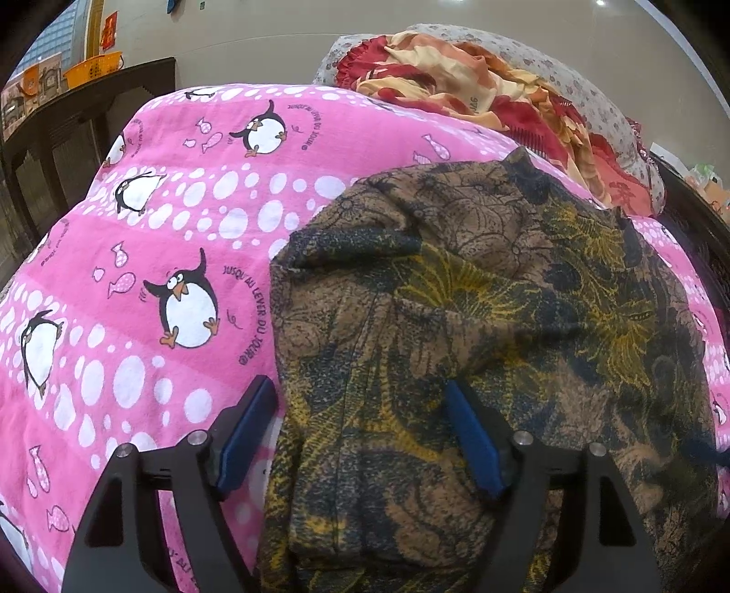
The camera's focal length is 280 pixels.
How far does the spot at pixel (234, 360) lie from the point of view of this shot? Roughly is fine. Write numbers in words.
One hundred ten millimetres
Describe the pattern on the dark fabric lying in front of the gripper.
It has a floral pattern in brown and mustard yellow on a dark background.
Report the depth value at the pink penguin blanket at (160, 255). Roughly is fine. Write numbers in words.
One hundred thirty-one millimetres
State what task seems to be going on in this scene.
The grippers seem to be handling or folding a dark patterned cloth on a bed.
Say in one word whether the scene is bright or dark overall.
Bright
